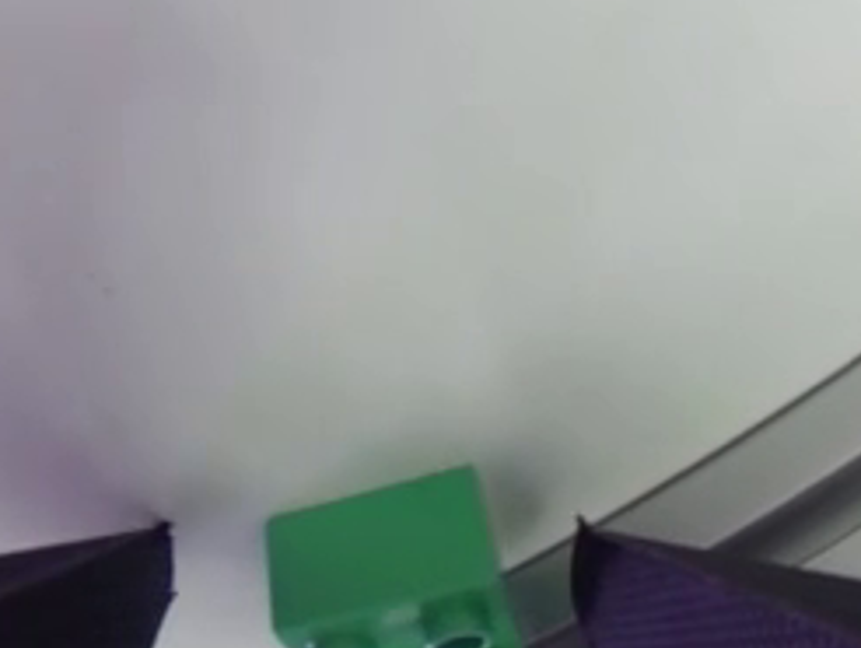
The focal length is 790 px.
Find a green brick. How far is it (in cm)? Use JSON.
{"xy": [390, 611], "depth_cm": 9.9}
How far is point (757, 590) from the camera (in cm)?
6.5
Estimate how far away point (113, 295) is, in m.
0.08
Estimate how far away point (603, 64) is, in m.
0.07
